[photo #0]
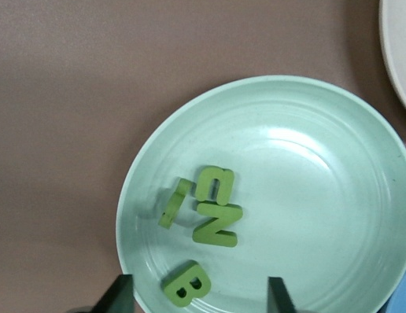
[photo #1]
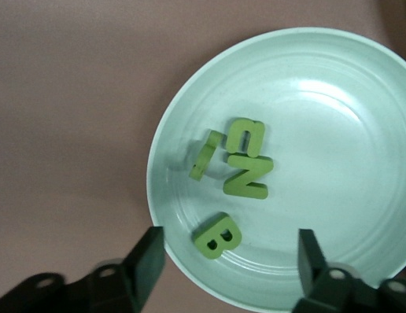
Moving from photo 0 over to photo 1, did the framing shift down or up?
Down

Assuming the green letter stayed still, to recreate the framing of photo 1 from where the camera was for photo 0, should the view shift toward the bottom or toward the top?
Toward the bottom

